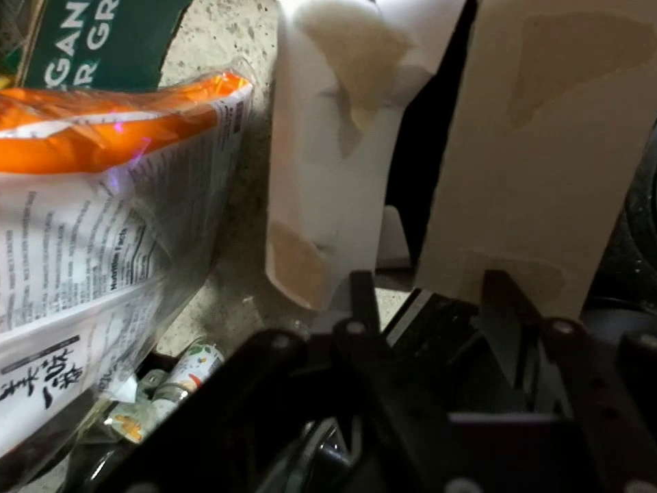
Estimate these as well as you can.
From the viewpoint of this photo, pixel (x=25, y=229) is 25.3 centimetres away.
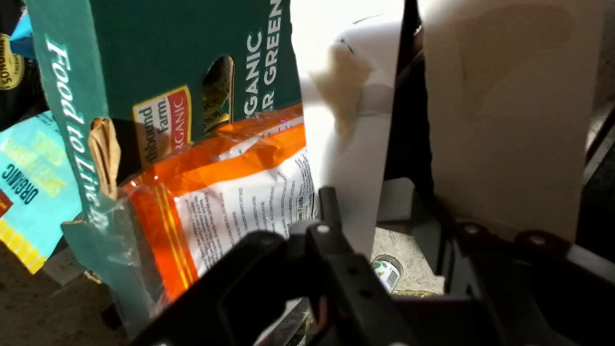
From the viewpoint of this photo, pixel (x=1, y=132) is 51.7 centimetres away.
